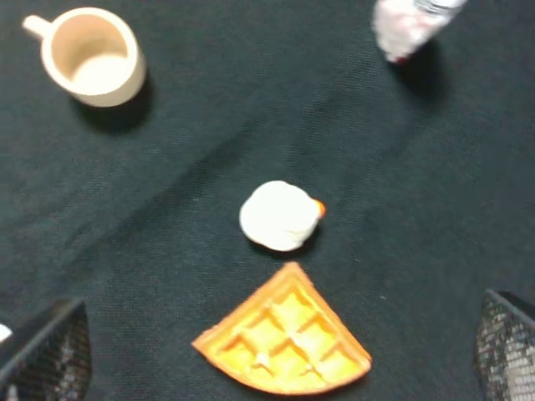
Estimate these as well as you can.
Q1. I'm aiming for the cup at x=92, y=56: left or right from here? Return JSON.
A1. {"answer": "left"}

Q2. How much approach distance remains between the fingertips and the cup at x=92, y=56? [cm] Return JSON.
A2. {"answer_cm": 27.1}

